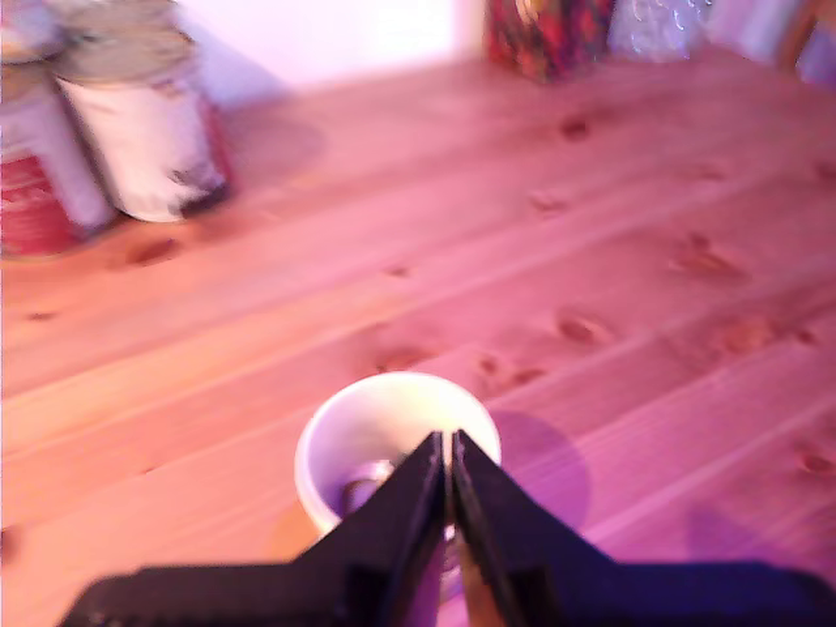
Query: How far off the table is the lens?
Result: 28.6 centimeters
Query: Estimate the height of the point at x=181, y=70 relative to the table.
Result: 11.8 centimeters
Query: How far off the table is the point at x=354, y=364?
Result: 0.0 centimeters
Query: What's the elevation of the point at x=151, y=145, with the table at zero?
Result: 7.3 centimeters
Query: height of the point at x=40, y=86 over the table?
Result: 12.4 centimeters
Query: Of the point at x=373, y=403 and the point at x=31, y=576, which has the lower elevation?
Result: The point at x=31, y=576
